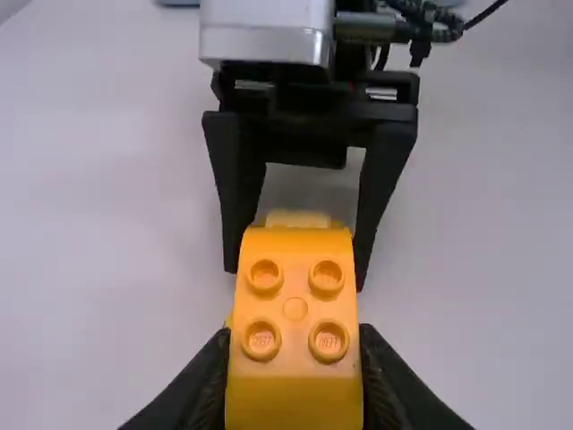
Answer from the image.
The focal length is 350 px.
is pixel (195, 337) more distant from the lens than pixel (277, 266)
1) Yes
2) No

1

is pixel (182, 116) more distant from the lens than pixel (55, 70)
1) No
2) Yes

1

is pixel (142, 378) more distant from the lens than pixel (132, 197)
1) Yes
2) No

2

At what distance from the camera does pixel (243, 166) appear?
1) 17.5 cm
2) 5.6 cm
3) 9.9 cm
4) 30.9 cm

1

